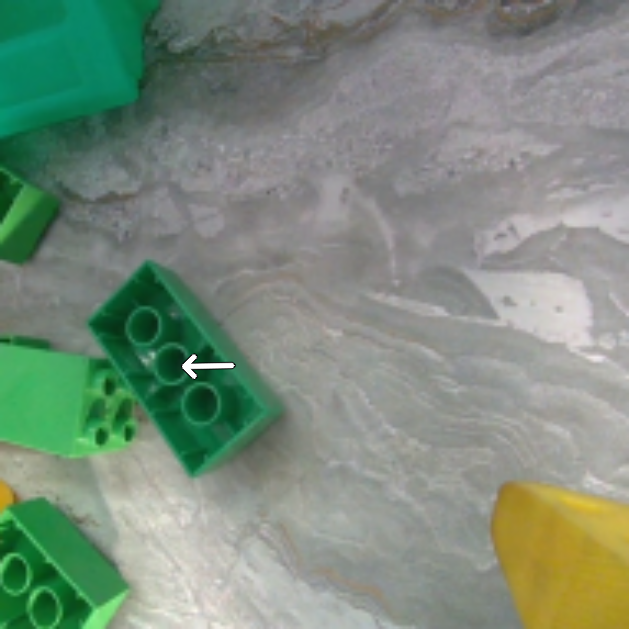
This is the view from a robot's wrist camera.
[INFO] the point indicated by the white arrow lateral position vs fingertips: Left by 2 centimetres
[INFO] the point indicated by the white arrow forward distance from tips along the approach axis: 8 centimetres
